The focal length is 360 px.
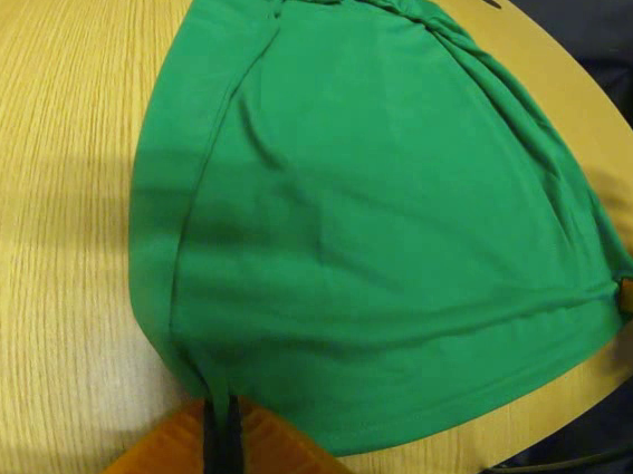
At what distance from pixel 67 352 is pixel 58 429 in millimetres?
37

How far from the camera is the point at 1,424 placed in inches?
3.06

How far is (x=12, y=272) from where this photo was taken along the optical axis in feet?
0.333

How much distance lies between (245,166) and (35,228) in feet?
0.325

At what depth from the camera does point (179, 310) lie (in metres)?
0.129

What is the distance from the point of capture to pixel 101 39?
0.157 meters

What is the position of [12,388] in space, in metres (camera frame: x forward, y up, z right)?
(0.086, -0.067, -0.109)

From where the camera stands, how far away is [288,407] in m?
0.132

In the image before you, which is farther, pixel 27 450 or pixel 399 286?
pixel 399 286

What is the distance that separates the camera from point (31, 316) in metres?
0.100

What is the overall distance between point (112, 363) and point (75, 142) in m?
0.114

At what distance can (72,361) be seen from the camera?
0.101 m

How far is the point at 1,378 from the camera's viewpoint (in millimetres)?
85

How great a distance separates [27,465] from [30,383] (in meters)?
0.043

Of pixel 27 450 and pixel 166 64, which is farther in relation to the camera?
pixel 166 64

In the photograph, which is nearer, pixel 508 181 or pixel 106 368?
pixel 106 368

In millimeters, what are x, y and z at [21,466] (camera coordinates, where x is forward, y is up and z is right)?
(75, -106, -104)

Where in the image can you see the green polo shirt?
[375, 199]
